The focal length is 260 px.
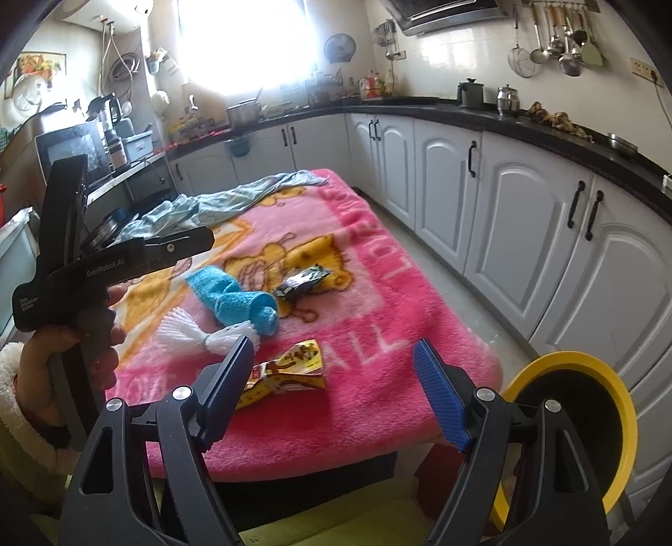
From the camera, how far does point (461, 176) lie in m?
0.802

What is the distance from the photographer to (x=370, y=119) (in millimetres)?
1291

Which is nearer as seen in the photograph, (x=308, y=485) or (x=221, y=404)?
(x=221, y=404)

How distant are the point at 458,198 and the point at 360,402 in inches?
35.03

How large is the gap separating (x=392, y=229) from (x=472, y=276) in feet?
2.185

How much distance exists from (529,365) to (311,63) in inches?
96.86

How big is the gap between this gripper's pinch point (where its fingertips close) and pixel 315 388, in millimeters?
125

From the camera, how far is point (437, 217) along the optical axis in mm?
1057

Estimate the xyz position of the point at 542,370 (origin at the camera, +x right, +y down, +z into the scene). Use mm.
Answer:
(277, 126, 241)

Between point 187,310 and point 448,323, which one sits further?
point 187,310

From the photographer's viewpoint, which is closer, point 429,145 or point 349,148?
point 429,145

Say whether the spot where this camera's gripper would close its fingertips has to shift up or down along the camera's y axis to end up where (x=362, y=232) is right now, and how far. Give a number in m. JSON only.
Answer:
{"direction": "up", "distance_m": 0.112}

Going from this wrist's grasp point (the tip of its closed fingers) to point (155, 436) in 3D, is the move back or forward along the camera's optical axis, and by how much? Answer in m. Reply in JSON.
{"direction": "back", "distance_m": 0.071}

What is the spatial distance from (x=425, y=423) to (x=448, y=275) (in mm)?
1045

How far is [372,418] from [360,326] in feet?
0.372

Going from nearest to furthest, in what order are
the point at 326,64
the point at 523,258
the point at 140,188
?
the point at 523,258
the point at 140,188
the point at 326,64

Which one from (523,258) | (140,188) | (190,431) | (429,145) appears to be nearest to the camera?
(190,431)

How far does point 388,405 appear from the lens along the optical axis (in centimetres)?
21.1

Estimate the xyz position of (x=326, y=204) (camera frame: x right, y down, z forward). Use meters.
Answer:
(-0.018, -0.162, 0.570)

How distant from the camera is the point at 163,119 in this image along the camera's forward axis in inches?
58.57

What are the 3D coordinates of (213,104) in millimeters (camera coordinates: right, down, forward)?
(-983, -1403, 1601)

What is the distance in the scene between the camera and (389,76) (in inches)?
62.31

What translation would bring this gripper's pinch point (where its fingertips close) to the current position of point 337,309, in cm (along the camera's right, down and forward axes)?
(0.4, 0.5, 19.1)

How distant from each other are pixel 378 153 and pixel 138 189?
1.674m

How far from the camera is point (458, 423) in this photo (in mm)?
67

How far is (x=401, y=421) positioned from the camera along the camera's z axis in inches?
7.78

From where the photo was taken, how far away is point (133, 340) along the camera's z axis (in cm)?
31.1
